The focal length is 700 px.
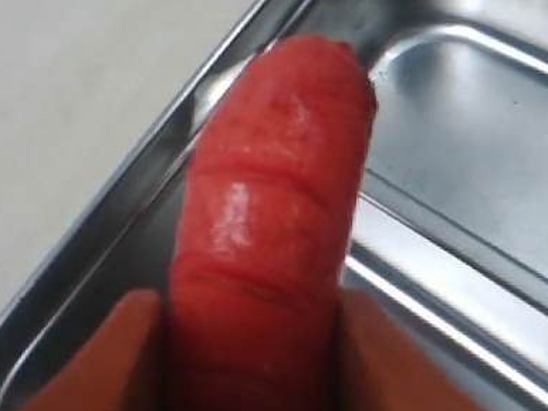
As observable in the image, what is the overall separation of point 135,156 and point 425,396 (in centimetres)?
10.6

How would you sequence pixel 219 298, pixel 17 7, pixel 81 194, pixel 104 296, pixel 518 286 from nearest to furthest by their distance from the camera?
pixel 219 298 < pixel 104 296 < pixel 518 286 < pixel 81 194 < pixel 17 7

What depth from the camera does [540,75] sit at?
230mm

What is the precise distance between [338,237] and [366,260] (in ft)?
0.404

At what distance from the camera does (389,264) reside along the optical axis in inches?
8.64

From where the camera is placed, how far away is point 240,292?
9.4cm

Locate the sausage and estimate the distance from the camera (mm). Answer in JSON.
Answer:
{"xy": [270, 177], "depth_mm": 96}

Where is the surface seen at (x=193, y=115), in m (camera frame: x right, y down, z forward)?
(-0.021, -0.024, 0.184)

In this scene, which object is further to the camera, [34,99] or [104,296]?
[34,99]

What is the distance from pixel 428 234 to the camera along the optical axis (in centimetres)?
22.1

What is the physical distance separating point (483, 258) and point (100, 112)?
0.150 meters

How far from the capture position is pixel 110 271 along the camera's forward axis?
0.598 ft

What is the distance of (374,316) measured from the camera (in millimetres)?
104

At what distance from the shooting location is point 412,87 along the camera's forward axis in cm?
24.0

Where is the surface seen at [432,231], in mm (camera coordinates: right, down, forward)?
(49, 8, 222)

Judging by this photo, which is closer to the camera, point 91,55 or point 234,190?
point 234,190

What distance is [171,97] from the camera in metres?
0.264
